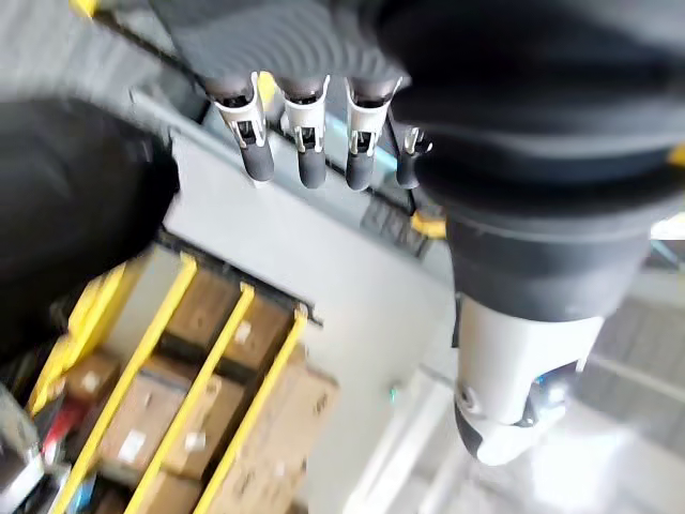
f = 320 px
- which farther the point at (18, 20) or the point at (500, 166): The point at (18, 20)
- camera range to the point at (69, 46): 104.8 cm
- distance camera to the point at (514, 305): 7.8 cm
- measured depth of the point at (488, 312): 8.5 cm
